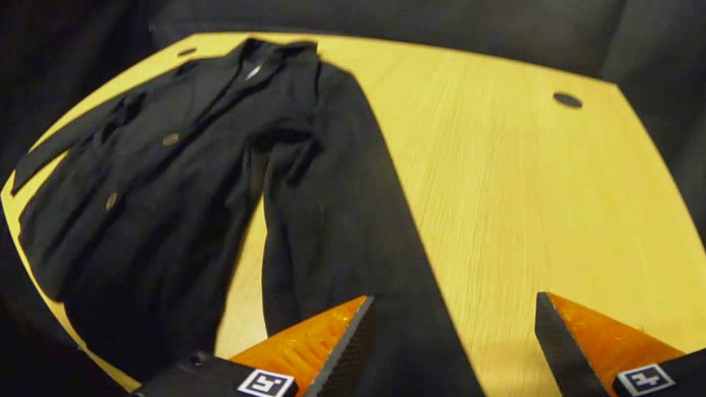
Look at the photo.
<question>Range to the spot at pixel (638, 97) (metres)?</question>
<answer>0.533</answer>
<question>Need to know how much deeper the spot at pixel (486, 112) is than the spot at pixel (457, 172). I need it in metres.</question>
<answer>0.088</answer>
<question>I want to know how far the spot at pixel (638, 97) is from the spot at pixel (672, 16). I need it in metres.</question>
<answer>0.255</answer>
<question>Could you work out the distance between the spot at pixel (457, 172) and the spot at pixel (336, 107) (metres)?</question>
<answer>0.215</answer>
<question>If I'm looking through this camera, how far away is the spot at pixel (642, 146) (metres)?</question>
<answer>0.357</answer>
